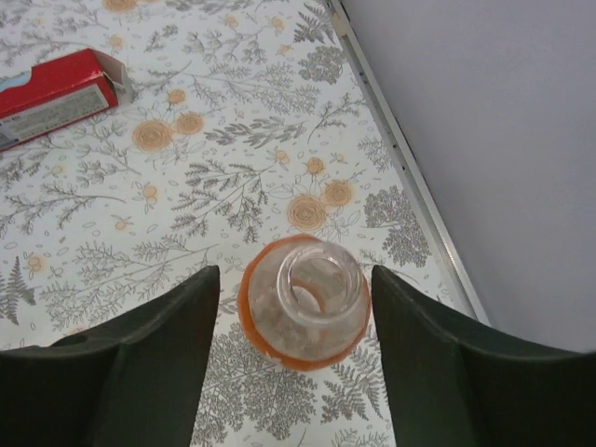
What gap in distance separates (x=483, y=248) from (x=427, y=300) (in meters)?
0.312

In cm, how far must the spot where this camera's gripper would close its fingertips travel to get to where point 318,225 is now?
22.0

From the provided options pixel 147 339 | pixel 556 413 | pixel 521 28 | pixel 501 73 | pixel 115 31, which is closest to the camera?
pixel 556 413

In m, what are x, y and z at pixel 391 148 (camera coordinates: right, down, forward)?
(0.108, -0.092, 0.425)

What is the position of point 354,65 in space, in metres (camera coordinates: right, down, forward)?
(0.071, -0.205, 0.461)

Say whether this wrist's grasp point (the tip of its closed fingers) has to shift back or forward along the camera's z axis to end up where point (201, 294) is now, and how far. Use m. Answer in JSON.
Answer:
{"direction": "back", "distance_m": 0.027}

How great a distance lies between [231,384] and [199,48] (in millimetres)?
371

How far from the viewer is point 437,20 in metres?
0.357

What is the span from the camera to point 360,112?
16.69 inches

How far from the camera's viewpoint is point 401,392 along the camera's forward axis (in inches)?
4.13

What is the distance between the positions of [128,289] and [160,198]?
0.091m

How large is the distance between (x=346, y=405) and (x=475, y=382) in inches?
11.05

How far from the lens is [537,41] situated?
0.267 meters

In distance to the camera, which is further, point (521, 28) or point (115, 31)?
point (115, 31)

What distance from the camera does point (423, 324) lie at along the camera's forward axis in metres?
0.087

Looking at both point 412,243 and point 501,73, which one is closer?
point 501,73

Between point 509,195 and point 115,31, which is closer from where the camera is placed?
point 509,195

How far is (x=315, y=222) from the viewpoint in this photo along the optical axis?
368 millimetres

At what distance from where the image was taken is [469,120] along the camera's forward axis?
35.0 centimetres

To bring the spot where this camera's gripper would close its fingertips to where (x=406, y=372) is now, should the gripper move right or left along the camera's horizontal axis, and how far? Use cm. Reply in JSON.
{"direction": "right", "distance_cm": 3.1}

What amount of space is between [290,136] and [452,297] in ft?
0.775

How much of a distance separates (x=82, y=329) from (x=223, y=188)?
177mm

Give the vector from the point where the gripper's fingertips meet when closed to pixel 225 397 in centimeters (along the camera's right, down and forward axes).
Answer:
(-5.9, 12.2, 15.4)

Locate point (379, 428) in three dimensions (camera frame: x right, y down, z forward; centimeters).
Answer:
(6.9, 17.0, 30.7)

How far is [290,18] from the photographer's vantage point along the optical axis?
0.464 meters

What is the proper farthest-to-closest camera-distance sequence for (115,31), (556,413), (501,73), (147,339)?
(115,31) → (501,73) → (147,339) → (556,413)

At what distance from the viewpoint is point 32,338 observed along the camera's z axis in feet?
0.991
